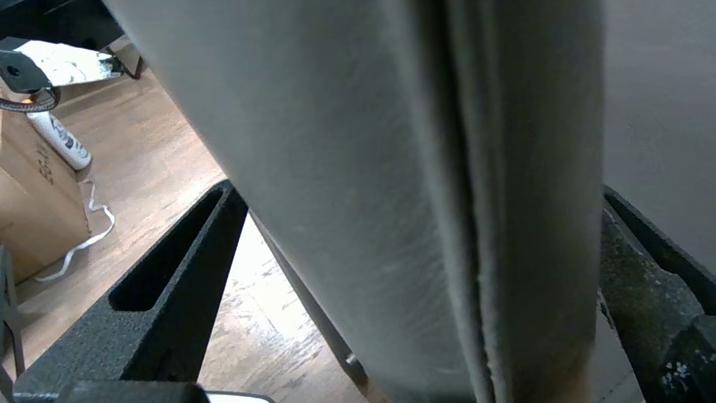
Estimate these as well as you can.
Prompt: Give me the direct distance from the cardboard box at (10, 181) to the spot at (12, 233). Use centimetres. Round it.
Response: That's roughly 13 cm.

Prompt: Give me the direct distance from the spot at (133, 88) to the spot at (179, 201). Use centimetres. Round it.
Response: That's roughly 83 cm.

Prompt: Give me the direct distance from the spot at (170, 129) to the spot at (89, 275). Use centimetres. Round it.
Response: That's roughly 58 cm.

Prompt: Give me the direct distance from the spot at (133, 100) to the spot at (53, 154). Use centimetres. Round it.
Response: That's roughly 44 cm.

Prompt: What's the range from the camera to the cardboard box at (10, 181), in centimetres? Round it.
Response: The cardboard box at (10, 181) sits about 96 cm away.

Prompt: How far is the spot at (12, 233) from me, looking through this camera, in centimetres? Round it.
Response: About 101 cm from the camera.

